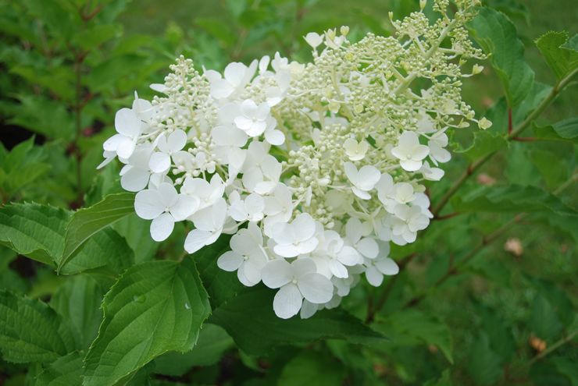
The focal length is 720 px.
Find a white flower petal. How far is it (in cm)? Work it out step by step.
Position in the image: (287, 301)
Opposite edges: (280, 317), (294, 285)
Apparent span = sqrt((294 - 280)**2 + (317 - 285)**2) = 35 px
Physical span ~ 1.6 cm
Depth = focal length * physical span / apparent span = 720 * 1.6 / 35 = 32.9 cm
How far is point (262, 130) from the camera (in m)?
0.334
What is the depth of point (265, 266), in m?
0.316
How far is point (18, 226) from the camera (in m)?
0.356
